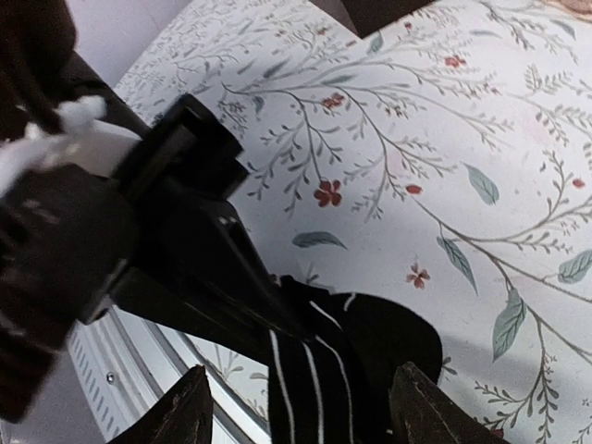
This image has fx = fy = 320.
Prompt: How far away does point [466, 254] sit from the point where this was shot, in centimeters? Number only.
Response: 12.6

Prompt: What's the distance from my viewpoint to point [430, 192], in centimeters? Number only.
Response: 14.6

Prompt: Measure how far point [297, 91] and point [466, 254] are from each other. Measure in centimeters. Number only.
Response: 17.3

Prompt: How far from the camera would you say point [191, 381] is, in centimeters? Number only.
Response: 8.0

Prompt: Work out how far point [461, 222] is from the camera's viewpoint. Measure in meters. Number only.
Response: 0.133

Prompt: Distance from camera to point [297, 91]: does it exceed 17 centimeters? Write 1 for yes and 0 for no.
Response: 1

